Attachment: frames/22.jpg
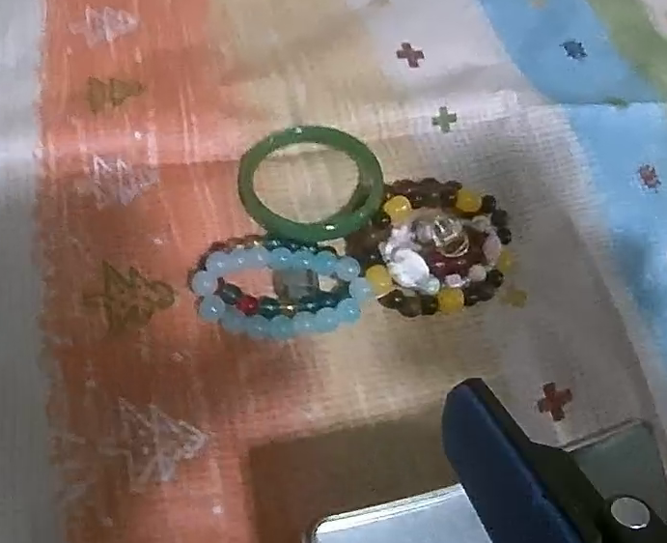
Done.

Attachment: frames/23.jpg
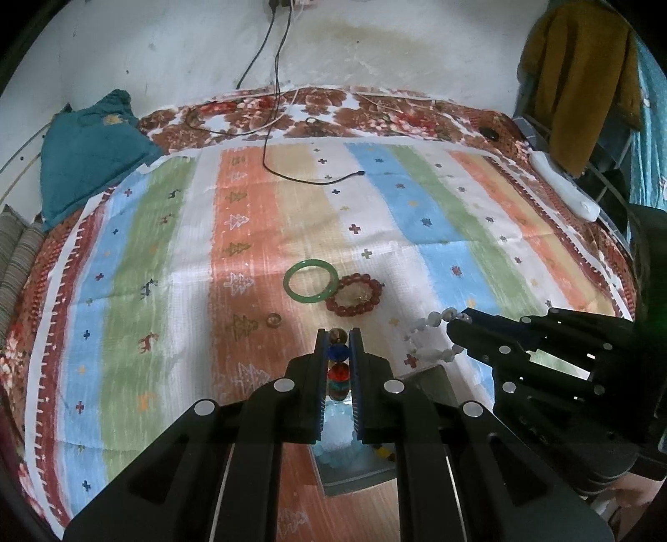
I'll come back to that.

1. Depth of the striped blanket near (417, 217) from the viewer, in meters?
About 0.453 m.
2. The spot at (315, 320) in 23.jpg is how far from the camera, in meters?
About 0.312 m.
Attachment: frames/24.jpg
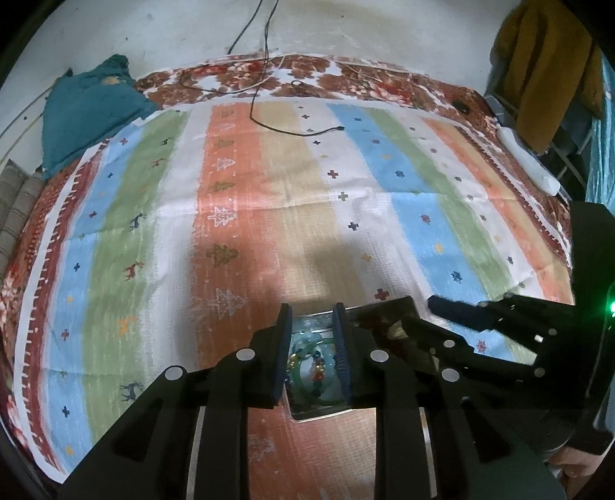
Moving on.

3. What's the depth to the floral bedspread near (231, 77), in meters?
About 0.593 m.
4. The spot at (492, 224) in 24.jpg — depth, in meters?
About 0.409 m.
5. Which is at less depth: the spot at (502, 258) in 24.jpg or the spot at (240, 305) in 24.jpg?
The spot at (240, 305) in 24.jpg.
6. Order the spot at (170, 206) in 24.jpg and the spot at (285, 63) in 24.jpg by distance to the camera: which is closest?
The spot at (170, 206) in 24.jpg.
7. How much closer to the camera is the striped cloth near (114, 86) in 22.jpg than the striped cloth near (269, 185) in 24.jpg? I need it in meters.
0.055 m.
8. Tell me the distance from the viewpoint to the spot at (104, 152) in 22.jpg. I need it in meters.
About 0.289 m.
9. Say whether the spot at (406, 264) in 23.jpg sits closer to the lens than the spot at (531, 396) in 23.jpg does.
No.
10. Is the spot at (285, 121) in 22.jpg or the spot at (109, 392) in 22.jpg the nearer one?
The spot at (109, 392) in 22.jpg.
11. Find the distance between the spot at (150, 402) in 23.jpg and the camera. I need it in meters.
About 0.209 m.
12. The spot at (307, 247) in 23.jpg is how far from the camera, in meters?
About 0.381 m.
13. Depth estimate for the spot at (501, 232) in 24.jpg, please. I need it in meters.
About 0.400 m.
